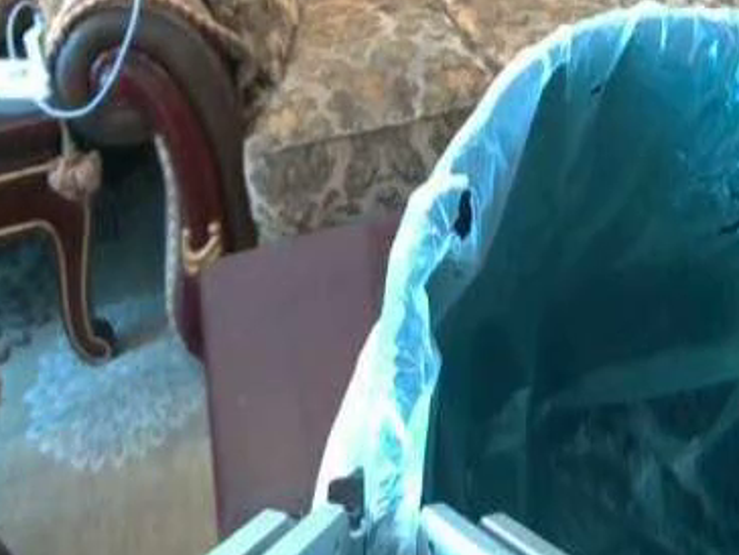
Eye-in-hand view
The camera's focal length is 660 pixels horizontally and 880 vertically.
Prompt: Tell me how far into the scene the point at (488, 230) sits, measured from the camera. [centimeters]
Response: About 20.6 centimeters

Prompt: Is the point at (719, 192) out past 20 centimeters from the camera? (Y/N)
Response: Y

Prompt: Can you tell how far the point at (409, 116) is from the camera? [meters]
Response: About 1.279 meters

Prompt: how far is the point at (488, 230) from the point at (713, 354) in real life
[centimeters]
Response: About 13.3 centimeters

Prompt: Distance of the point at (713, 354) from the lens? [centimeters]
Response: About 27.8 centimeters

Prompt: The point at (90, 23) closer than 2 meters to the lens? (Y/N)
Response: Y

